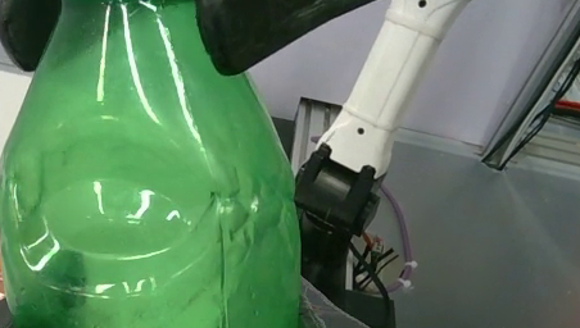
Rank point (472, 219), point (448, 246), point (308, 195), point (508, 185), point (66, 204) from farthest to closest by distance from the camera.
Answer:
point (508, 185), point (472, 219), point (448, 246), point (308, 195), point (66, 204)

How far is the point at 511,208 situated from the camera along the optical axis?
0.819 m

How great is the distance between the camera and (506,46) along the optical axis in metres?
0.817

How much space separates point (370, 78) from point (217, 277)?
469 mm

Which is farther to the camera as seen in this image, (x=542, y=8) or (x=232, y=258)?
(x=542, y=8)

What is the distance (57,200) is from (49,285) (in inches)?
0.50

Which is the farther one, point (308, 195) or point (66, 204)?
point (308, 195)

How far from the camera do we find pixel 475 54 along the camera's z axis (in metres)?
0.828

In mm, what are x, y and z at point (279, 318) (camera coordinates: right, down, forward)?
(-2, 25, 89)

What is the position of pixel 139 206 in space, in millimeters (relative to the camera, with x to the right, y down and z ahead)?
(-21, 6, 76)

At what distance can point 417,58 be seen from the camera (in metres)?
0.518

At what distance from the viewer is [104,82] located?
7.8cm

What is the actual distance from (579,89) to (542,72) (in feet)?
1.294

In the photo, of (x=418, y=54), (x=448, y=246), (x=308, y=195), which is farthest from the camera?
(x=448, y=246)

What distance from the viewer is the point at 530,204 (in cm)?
83.6

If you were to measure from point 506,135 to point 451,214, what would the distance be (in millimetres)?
160

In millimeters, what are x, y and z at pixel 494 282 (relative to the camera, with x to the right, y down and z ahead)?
(241, 143, 701)

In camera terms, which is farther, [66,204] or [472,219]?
[472,219]

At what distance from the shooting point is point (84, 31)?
81 mm

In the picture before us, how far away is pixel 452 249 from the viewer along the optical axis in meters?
0.728

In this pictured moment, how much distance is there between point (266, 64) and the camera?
2.816 ft
